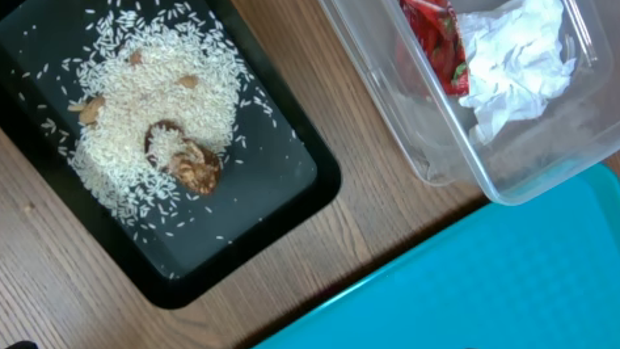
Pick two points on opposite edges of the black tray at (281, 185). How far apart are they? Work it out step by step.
True span ≈ 19.9 cm
Edges: (47, 180), (239, 17)
Apparent span = √((239 − 47)² + (180 − 17)²) = 252 px
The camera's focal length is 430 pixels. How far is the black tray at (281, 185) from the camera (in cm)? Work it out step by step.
Depth = focal length × true span / apparent span = 430 × 19.9 / 252 = 34.0 cm
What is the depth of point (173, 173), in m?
0.340
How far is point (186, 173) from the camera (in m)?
0.338
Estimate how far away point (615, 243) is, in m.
0.403
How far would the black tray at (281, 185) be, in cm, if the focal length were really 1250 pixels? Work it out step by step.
Depth = focal length × true span / apparent span = 1250 × 19.9 / 252 = 98.7 cm
